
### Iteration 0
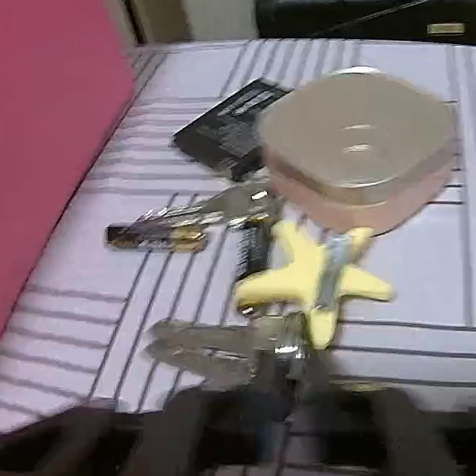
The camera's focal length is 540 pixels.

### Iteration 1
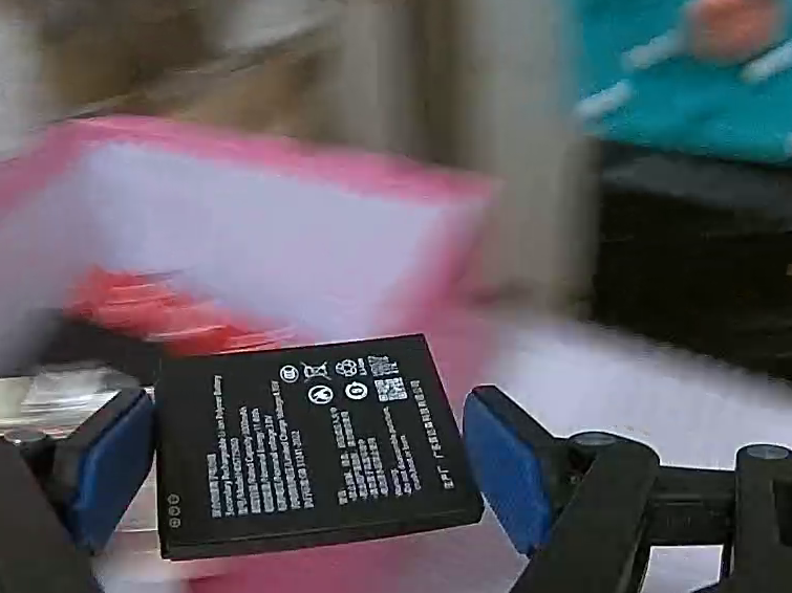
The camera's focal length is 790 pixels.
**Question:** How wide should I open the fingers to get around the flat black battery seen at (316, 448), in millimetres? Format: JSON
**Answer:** {"estimate_mm": 49}

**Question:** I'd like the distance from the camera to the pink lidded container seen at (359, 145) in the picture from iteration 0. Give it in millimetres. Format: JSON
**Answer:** {"estimate_mm": 206}

